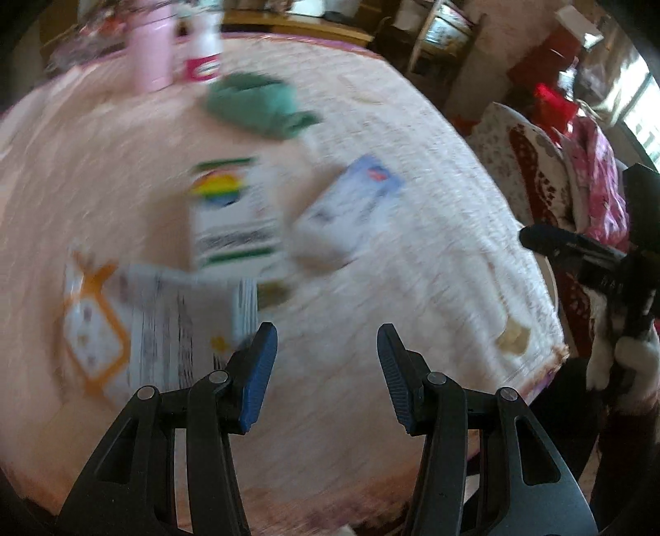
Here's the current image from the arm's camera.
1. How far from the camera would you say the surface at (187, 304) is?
4.9 inches
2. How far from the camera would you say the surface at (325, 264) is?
7.0 inches
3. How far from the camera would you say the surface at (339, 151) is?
9.5 inches
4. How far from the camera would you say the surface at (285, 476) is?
4.3 inches
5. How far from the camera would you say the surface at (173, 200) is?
6.6 inches
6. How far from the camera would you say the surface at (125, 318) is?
4.8 inches
